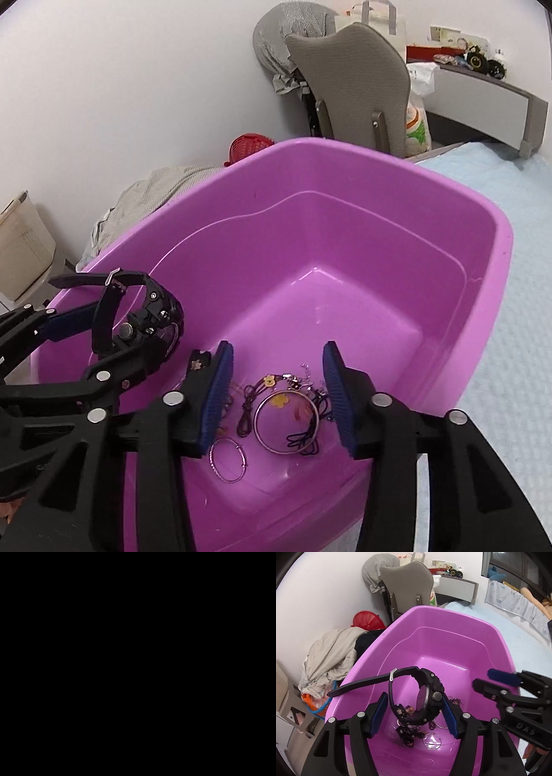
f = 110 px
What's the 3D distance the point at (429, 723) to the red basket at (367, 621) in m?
0.897 metres
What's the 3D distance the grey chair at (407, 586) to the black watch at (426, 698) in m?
0.790 metres
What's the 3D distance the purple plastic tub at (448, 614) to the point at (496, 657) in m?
0.167 metres
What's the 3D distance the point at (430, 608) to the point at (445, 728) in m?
0.327 metres
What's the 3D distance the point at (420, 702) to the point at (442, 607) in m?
0.835 metres
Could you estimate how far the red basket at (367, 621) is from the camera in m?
0.796 metres
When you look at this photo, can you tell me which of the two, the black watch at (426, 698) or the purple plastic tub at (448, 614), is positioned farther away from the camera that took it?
the purple plastic tub
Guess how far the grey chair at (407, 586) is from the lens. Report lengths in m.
0.597 metres
